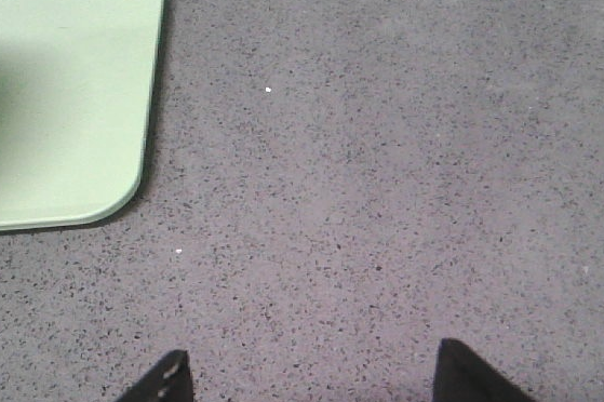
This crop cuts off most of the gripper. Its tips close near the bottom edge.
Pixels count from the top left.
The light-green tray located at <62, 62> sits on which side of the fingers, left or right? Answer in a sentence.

To center on the light-green tray located at <62, 62>, the arm must translate left.

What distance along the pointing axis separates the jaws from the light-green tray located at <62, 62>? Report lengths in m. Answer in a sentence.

Moving straight along its axis, the tool tip reaches the level of the light-green tray located at <62, 62> after 0.332 meters.

